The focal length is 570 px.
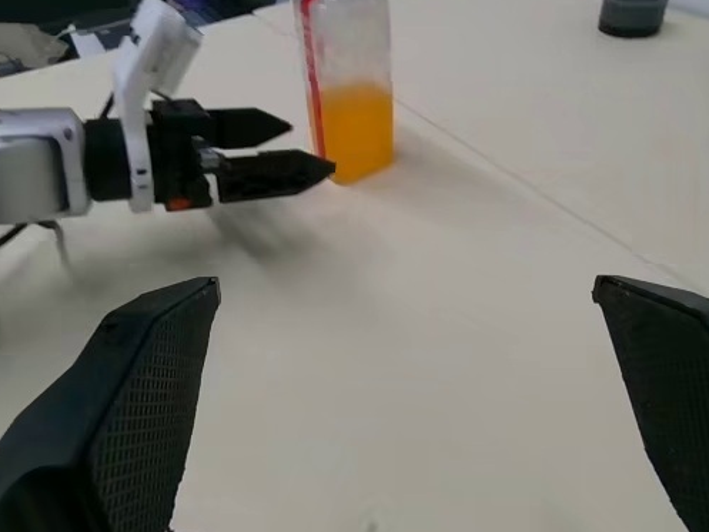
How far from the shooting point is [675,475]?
0.080 m

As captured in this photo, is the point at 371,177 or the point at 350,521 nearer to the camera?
the point at 350,521

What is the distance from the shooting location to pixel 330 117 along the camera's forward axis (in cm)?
35.7

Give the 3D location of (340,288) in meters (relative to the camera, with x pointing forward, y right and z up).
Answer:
(0.307, -0.008, -0.012)

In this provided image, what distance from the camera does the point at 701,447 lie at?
74 millimetres

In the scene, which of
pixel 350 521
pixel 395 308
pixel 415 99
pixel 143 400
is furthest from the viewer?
pixel 415 99

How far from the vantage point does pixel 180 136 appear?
0.299 m

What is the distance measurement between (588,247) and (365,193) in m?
0.141

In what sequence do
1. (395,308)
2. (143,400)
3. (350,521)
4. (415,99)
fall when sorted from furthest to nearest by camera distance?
(415,99) → (395,308) → (350,521) → (143,400)

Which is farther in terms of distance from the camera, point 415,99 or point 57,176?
point 415,99

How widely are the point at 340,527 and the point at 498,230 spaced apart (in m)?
0.192

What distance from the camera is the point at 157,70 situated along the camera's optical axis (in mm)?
276

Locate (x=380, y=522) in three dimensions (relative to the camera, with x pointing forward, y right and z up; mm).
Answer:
(215, 10, -97)

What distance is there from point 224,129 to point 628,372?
1.051ft

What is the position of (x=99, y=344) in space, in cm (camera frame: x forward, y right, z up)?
(7.1, -3.2, -1.0)

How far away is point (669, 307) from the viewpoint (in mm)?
80

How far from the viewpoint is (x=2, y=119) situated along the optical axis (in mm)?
268

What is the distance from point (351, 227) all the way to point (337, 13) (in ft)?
0.420

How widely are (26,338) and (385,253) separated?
201mm

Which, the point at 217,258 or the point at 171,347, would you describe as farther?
the point at 217,258

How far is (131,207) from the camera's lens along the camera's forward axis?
302 mm

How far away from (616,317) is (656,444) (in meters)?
0.021

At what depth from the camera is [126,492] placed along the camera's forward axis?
0.065m
